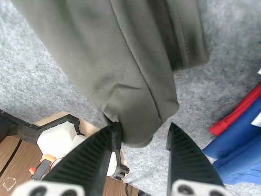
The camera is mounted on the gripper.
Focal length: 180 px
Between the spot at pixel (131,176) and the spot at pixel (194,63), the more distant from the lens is the spot at pixel (131,176).
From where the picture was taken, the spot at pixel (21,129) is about 249 millimeters away.
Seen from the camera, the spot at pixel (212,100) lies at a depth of 173 millimeters.
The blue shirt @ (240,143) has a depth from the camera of 155 millimeters.
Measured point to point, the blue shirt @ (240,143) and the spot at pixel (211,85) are 55 millimeters apart.
